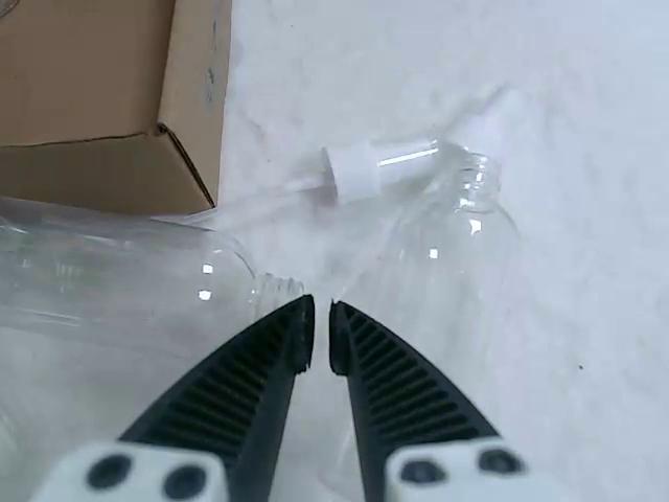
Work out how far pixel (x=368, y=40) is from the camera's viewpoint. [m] 0.221 m.
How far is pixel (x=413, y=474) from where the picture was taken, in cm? 7.3 cm.
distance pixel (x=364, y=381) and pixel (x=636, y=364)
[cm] 11.7 cm.
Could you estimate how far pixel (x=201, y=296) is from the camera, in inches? 6.8 in.
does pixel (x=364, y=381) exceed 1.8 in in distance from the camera Yes.
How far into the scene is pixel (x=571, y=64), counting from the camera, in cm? 21.6 cm.
